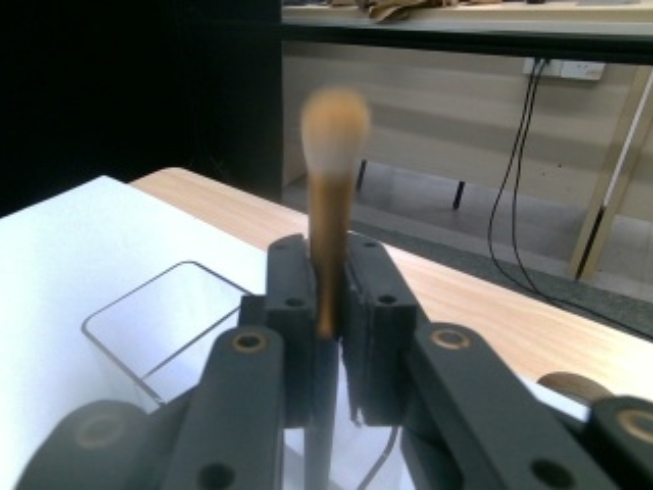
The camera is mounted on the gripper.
Operator: Are the camera and the spot at pixel (529,201) separated by more than 1 meter?
Robot: yes
Operator: Are the camera and the spot at pixel (143,54) separated by more than 3 meters?
Robot: no
Operator: Are the camera and the spot at pixel (519,241) separated by more than 0.79 meters?
Robot: yes
Operator: Are the camera and the spot at pixel (649,152) separated by more than 2 meters?
Robot: no
Operator: Are the camera and the spot at pixel (15,82) separated by more than 0.69 meters?
Robot: yes
Operator: Are the camera and the spot at pixel (141,52) separated by more than 0.6 meters?
Robot: yes
Operator: Depth of the spot at pixel (415,25) from the viewer?
Robot: 1.07 meters
Operator: how far the spot at pixel (141,52) from the spot at pixel (415,25)
Robot: 0.77 meters
